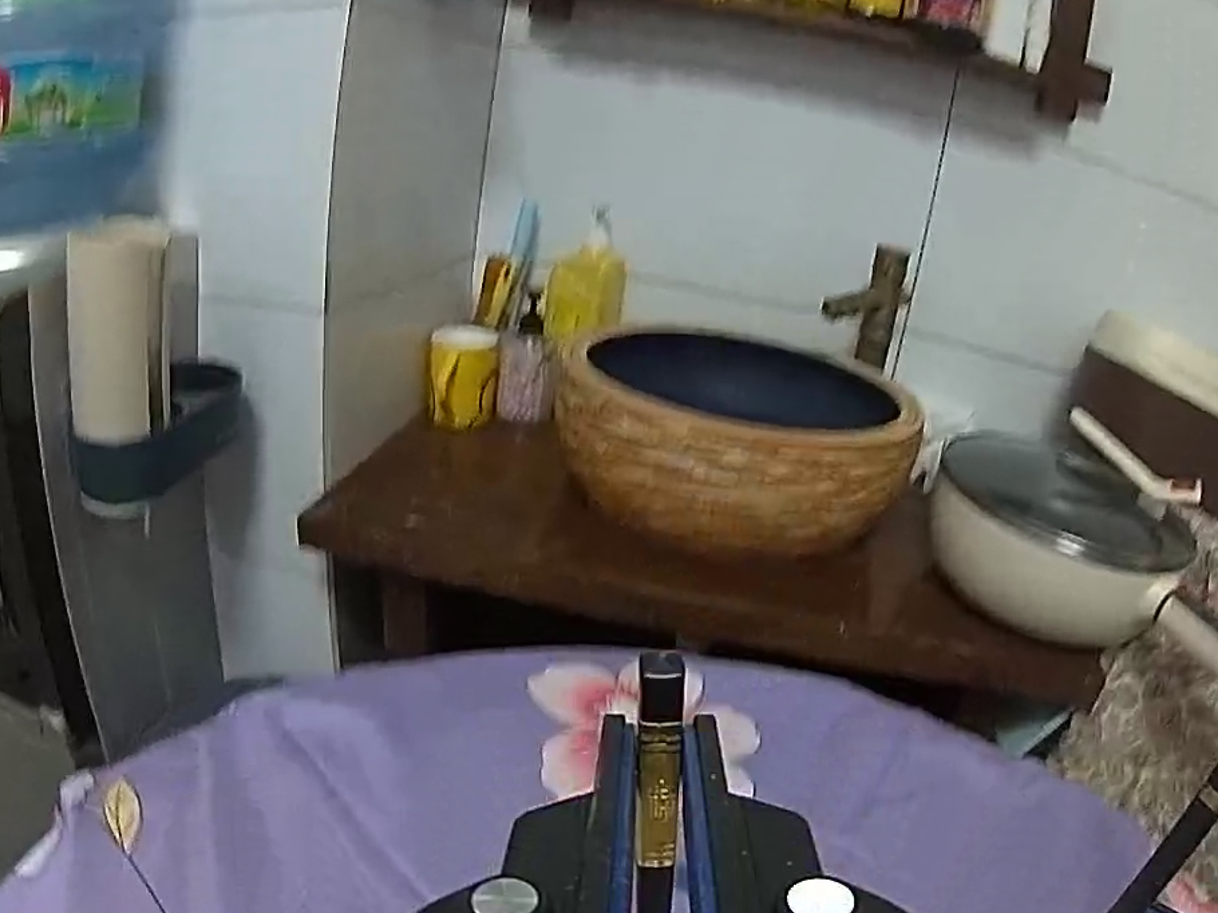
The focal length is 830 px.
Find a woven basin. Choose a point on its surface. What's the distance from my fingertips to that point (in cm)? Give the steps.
Where the fingertips would meet: pixel (653, 742), depth ≈ 13.1 cm
Woven basin: pixel (732, 443), depth ≈ 68.1 cm
Forward = object depth − fingertip depth = 68.1 − 13.1 = 55.0 cm
Right of the fingertips ≈ 6.5 cm
Down from the fingertips ≈ -10.4 cm
Total distance = √(forward² + right² + down²) = √(55.0² + 6.5² + (-10.4)²) = 56.4 cm
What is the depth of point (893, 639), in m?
0.697
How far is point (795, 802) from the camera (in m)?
0.498
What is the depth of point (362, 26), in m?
0.615
